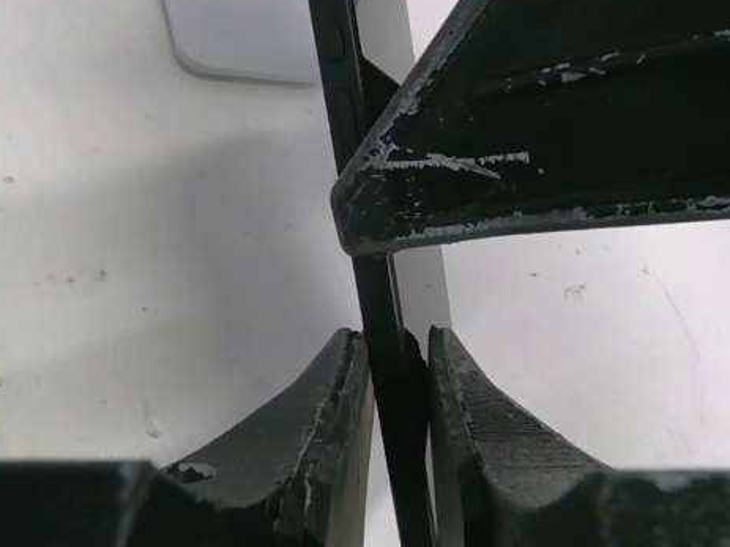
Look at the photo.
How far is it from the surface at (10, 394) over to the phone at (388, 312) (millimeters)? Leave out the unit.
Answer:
115
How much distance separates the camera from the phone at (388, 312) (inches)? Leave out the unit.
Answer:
5.1
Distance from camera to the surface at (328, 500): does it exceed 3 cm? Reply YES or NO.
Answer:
YES.
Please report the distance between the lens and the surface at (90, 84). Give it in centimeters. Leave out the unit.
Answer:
23.8
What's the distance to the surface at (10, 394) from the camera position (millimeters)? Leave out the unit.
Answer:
186
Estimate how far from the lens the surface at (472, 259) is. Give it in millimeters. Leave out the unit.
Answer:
290
